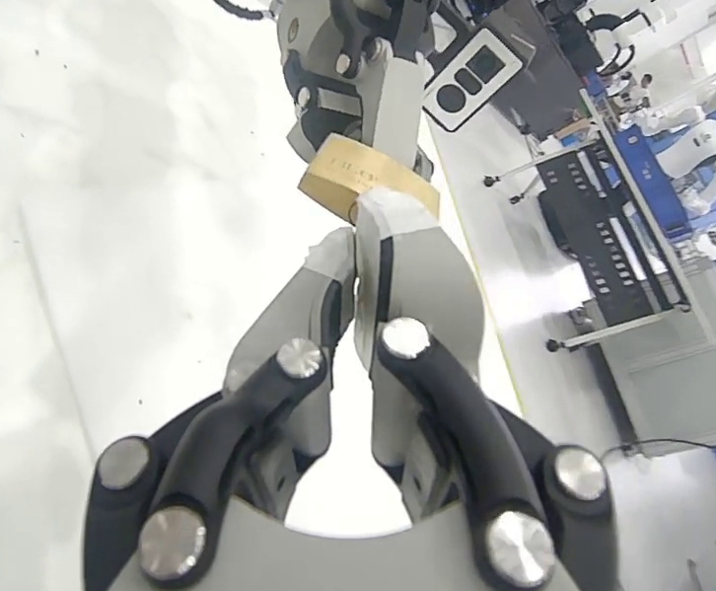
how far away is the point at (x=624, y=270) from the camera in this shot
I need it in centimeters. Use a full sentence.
The camera is separated from the point at (x=624, y=270) by 275.4 cm.
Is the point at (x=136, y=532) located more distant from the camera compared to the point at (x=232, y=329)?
no
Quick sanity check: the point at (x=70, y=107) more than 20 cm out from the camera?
yes
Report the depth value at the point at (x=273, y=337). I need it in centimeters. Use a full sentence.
The camera's distance to the point at (x=273, y=337) comes out to 9.7 cm.
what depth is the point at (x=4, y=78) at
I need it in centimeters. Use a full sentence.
The point at (x=4, y=78) lies at roughly 25.9 cm from the camera.
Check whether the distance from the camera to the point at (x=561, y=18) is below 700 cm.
yes
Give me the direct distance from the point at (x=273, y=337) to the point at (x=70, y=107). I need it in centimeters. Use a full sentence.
Measured point to point, the point at (x=273, y=337) and the point at (x=70, y=107) are 29.1 cm apart.
